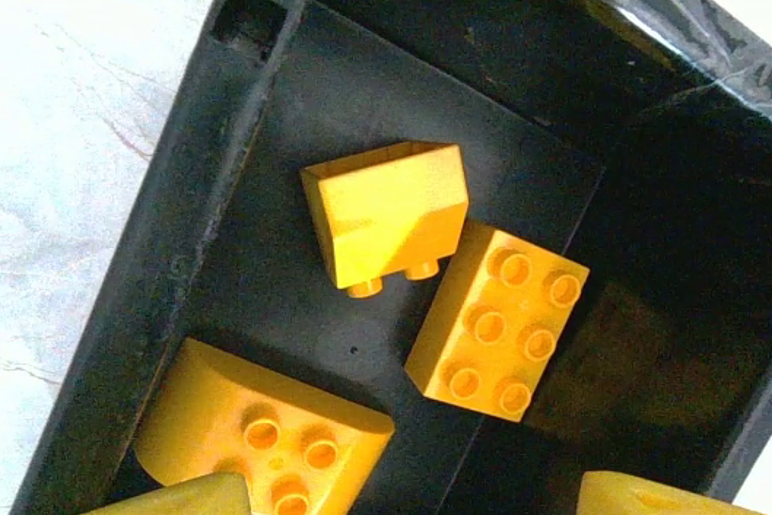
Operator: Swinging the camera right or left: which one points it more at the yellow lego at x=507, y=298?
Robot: right
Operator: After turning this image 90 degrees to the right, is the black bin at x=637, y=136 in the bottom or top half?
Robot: bottom
